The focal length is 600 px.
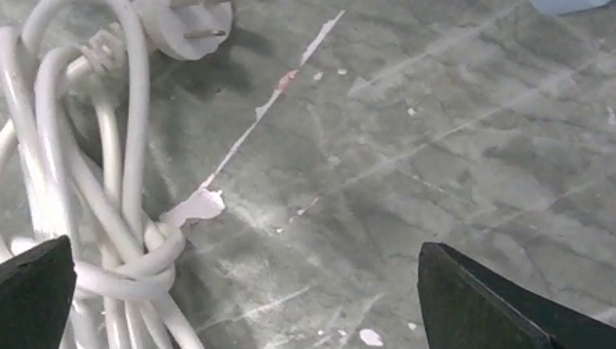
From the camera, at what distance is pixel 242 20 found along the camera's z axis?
0.756 ft

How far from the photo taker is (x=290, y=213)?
22.5 cm

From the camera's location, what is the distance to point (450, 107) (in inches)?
8.38

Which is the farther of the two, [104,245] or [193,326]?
[193,326]

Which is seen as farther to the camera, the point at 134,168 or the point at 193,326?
the point at 193,326

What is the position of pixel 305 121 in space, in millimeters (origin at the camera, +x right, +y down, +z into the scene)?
(-2, -20, 224)

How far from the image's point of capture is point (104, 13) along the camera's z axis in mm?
244

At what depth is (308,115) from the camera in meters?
0.22

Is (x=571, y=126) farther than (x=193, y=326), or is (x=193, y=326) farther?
(x=193, y=326)

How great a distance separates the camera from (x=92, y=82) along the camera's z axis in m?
0.22

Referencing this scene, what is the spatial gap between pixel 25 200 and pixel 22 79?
67 millimetres

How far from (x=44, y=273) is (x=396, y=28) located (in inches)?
5.75

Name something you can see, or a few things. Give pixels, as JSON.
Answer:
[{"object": "coiled white cable", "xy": [136, 266]}]

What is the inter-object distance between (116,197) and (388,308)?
10.6cm

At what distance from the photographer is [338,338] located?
0.724 ft

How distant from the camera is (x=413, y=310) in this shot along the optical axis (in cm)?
21.5

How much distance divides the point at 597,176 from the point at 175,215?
152mm

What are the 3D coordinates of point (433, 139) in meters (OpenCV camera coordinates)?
(0.044, -0.012, 0.214)
